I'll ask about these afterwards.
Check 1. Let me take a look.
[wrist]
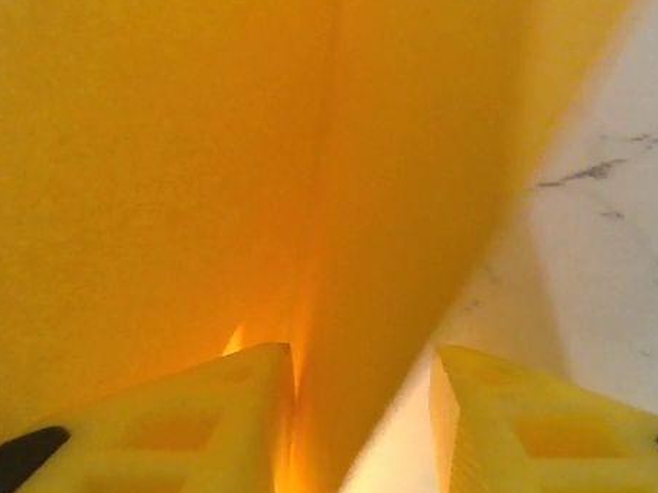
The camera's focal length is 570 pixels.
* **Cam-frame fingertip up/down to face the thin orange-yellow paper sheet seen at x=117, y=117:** Up
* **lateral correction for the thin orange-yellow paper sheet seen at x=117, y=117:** Left
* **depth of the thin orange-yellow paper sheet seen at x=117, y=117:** 3.1 inches
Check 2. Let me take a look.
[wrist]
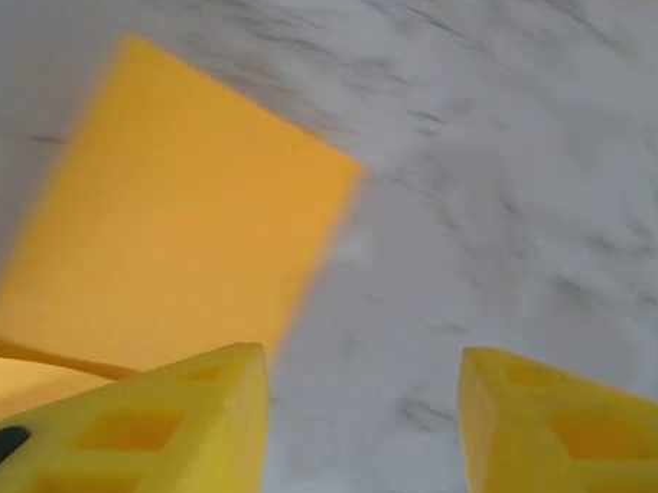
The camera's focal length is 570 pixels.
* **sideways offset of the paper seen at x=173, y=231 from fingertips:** 2.6 inches left
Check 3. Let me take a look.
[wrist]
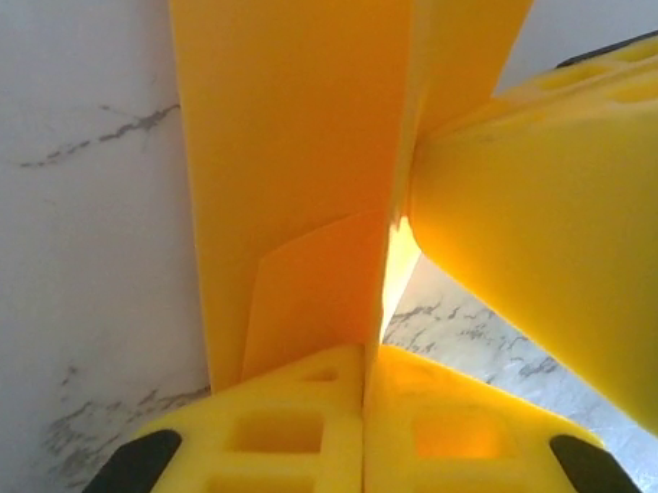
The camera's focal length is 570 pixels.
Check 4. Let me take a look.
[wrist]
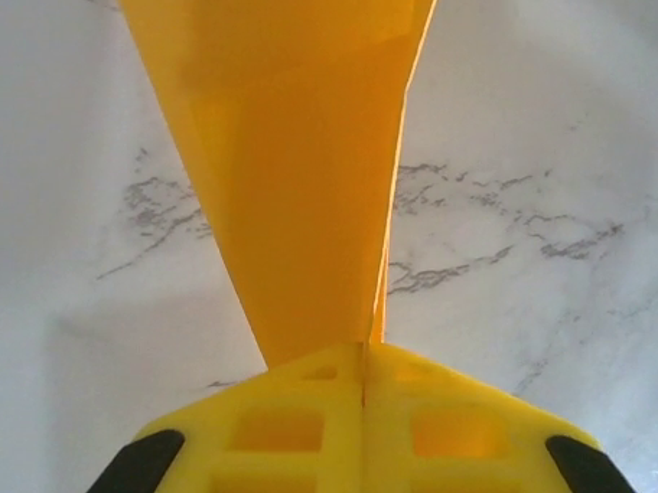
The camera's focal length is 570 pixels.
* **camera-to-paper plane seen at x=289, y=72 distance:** 4.2 inches
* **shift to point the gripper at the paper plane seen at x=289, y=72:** 0.6 inches left, then 1.6 inches up
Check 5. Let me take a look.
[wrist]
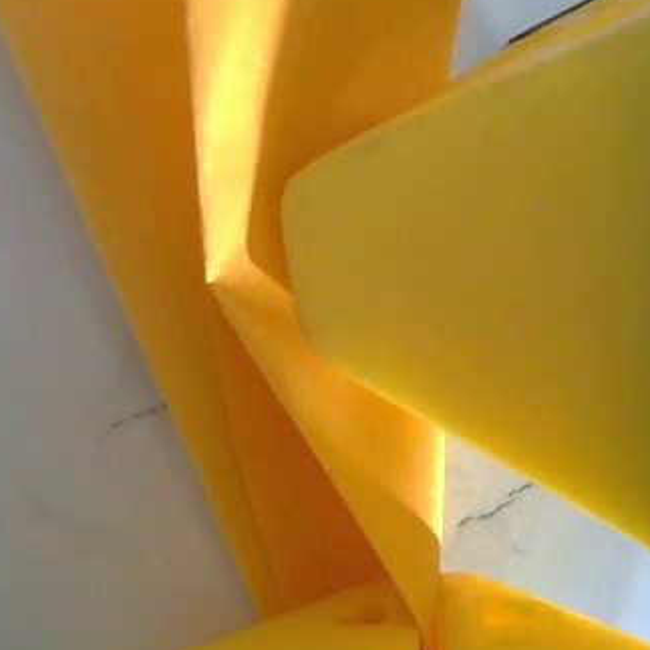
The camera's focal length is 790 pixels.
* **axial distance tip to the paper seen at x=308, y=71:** 0.4 inches
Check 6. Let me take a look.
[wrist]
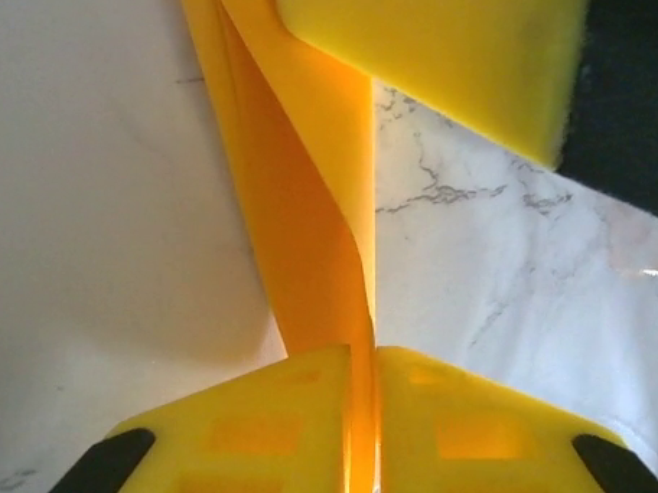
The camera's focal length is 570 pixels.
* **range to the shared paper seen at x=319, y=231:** 3.5 inches
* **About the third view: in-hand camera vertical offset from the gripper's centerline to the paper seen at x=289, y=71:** 1.9 inches up
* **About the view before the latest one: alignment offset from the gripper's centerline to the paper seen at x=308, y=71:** 0.5 inches left, then 2.4 inches up
